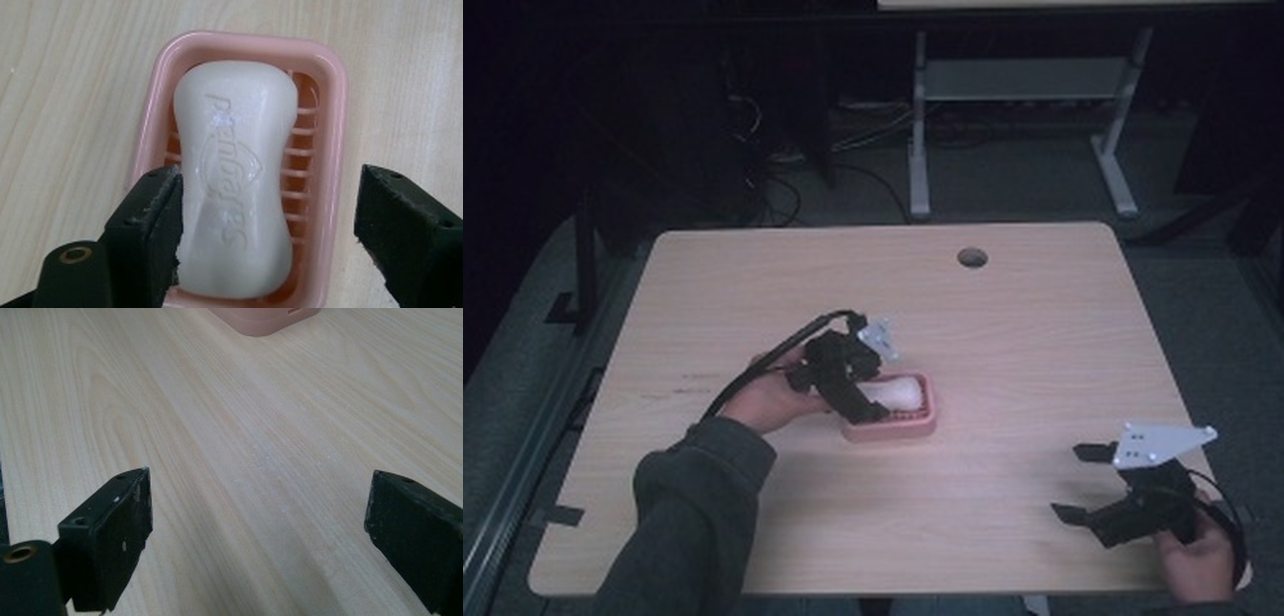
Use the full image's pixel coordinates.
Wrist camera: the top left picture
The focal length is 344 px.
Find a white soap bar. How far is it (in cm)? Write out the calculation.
Location: (232, 182)
Edges: (236, 62), (236, 299)
Size in the image = 299 - 62 = 237 px
Actual size ≈ 8.8 cm
Depth = focal length · actual size / size in the image = 344 · 8.8 / 237 = 12.8 cm
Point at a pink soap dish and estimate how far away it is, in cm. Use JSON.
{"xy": [327, 122], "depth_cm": 13.9}
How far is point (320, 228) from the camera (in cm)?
13.4
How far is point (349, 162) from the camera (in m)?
0.17
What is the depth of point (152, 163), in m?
0.15
